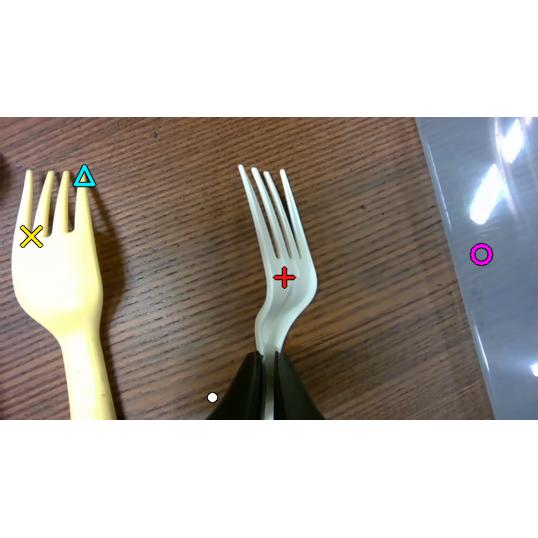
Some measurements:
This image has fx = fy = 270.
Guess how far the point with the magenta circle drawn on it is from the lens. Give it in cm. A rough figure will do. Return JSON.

{"result_cm": 10}

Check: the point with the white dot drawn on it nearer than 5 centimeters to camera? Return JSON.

{"result": false}

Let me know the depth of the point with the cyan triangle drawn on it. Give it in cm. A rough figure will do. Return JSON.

{"result_cm": 9}

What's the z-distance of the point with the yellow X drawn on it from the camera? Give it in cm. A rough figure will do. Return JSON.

{"result_cm": 8}

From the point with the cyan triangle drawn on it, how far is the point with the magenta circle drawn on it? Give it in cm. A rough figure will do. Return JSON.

{"result_cm": 15}

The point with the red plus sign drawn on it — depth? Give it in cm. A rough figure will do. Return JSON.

{"result_cm": 10}

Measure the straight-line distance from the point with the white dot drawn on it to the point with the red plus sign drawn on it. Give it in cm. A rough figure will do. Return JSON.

{"result_cm": 5}

